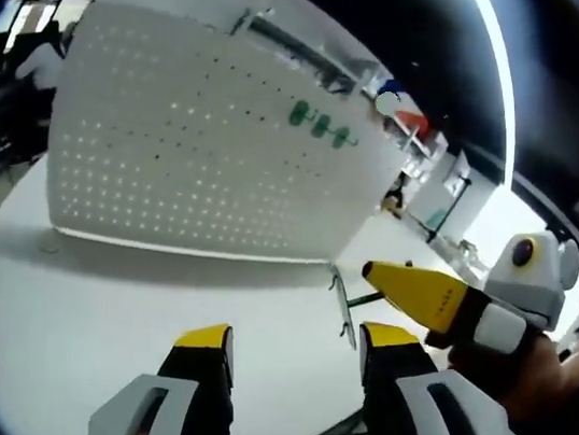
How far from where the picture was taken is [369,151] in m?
0.454

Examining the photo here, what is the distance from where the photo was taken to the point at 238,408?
217mm

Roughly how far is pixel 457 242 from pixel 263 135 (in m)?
4.397

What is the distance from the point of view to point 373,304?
586mm

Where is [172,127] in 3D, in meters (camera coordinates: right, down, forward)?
(-0.161, -0.124, 0.269)

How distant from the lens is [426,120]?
154.17 inches

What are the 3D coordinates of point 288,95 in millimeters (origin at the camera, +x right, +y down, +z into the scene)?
(-1, -184, 311)

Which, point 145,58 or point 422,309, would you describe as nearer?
point 422,309

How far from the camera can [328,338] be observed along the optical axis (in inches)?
16.08

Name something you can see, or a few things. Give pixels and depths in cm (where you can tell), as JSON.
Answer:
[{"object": "white pegboard", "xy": [194, 160], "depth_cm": 31.5}, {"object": "thin metal rod", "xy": [342, 297]}, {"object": "white table", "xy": [108, 300], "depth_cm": 24.0}]

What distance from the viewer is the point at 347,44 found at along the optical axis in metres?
2.498

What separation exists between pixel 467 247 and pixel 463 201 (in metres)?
1.701

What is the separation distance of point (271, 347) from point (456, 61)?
133.47 inches

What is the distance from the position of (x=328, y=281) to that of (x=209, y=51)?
56.3 cm

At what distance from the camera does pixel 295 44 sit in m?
2.022

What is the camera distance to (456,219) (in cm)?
416.5

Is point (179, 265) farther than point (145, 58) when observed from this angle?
Yes

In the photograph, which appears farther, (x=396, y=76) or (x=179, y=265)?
(x=396, y=76)
